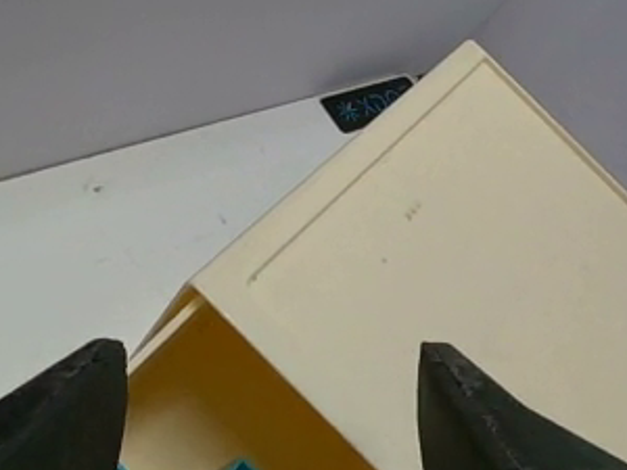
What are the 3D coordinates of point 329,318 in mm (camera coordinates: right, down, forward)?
(4, 21, 209)

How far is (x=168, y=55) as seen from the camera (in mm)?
452

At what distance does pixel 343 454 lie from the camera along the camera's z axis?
214 mm

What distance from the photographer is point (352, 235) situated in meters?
0.228

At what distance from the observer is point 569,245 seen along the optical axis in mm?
276

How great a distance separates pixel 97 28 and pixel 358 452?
274 millimetres

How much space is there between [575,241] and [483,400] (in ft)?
0.594

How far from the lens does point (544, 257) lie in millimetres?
266

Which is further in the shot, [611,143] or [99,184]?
[611,143]

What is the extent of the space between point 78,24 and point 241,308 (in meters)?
0.236

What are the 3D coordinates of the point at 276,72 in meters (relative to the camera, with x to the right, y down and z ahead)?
(-0.025, -0.108, 0.552)

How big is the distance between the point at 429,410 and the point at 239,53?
0.393 metres

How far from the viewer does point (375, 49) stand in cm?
61.8

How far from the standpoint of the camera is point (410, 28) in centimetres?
62.5

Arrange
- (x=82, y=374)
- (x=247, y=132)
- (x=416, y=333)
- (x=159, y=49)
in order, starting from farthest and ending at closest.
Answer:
(x=247, y=132) → (x=159, y=49) → (x=416, y=333) → (x=82, y=374)

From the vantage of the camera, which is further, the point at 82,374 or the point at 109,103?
the point at 109,103

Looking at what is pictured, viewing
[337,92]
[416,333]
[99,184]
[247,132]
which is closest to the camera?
[416,333]

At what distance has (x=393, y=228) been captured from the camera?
23.8 cm

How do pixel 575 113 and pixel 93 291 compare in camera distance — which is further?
pixel 575 113

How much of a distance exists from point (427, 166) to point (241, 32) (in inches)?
9.83

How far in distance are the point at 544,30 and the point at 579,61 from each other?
39mm

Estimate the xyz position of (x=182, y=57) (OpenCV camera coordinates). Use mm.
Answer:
(-73, -99, 463)

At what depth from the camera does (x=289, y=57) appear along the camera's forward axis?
0.544 metres
